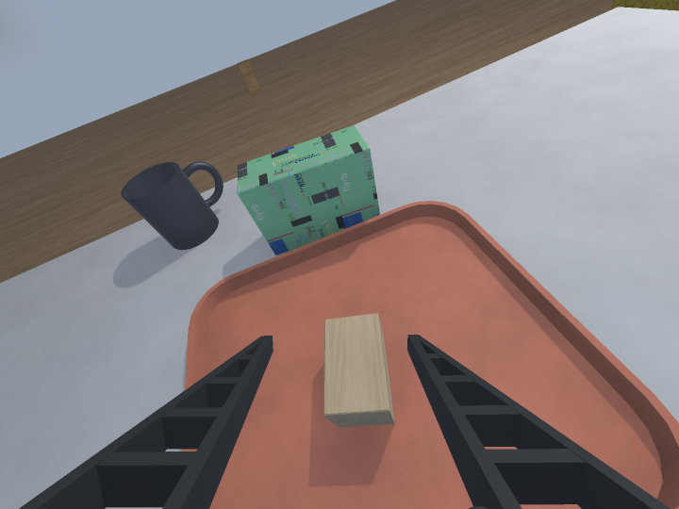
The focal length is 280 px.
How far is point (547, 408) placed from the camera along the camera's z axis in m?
0.174

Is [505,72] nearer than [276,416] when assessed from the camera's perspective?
No

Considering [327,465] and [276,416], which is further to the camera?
[276,416]

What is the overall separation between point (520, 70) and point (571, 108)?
5.78 inches

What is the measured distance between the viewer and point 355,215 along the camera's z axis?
0.978 ft

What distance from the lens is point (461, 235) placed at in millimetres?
273

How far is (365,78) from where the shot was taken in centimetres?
240.8

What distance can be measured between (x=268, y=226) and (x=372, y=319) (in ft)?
0.485

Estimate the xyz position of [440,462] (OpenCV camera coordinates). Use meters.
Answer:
(0.061, 0.125, 0.169)

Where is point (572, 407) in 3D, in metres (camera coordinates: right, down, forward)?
(0.142, 0.093, 0.172)

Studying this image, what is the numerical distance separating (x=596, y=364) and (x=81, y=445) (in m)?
0.383

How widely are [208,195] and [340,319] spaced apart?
0.333 m

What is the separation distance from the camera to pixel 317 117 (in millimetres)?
2137

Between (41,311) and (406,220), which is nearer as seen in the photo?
(406,220)

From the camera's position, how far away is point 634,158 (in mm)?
289

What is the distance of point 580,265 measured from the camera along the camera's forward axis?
230mm

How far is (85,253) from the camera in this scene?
0.405 metres
